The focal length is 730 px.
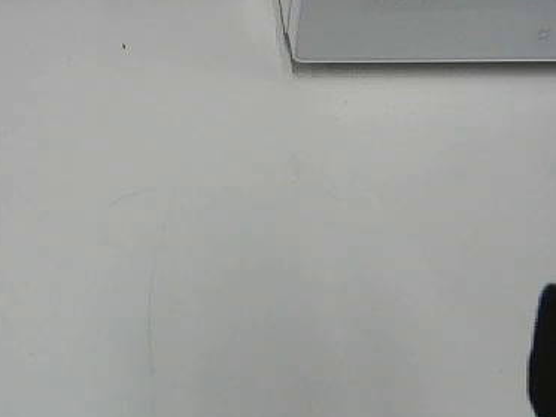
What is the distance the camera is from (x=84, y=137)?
0.483 meters

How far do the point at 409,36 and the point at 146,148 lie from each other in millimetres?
199

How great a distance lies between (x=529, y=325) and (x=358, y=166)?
0.144m

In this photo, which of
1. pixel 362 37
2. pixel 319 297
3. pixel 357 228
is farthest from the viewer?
pixel 362 37

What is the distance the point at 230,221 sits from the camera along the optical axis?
1.467ft

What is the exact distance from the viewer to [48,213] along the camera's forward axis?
440mm

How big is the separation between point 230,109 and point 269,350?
0.190 metres

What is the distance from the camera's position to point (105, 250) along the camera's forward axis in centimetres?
42.5

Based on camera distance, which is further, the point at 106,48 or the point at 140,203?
the point at 106,48

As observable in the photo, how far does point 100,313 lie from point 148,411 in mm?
64

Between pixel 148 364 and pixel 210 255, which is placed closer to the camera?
pixel 148 364

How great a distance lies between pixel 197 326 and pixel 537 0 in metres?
0.318

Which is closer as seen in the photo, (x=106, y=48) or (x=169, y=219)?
(x=169, y=219)

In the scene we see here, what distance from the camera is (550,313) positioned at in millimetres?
119

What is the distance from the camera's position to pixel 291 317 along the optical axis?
0.405 m

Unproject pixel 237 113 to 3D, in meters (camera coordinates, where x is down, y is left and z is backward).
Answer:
(-0.066, 0.028, -0.509)

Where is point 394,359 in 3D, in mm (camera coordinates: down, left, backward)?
(80, -62, -394)

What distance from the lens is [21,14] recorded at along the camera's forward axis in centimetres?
56.4

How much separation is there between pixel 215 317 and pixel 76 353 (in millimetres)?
75

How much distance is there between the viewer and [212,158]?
1.574 ft

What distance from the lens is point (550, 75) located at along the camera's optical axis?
1.828 ft

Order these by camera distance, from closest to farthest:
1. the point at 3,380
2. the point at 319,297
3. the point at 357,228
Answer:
the point at 3,380, the point at 319,297, the point at 357,228

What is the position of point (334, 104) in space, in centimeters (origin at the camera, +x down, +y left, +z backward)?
(-7.3, -4.0, -52.1)
